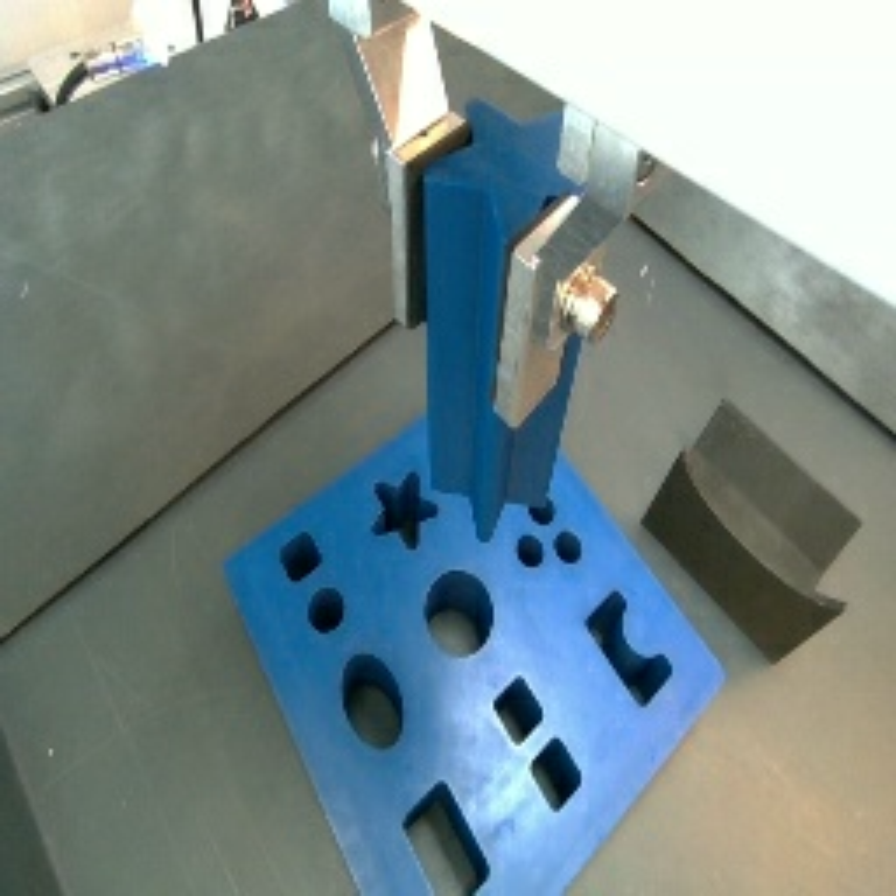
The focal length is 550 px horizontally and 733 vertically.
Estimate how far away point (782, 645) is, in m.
0.380
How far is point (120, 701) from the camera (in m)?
0.354
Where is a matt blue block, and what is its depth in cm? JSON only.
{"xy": [593, 708], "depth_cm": 32.3}
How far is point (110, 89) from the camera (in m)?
0.377
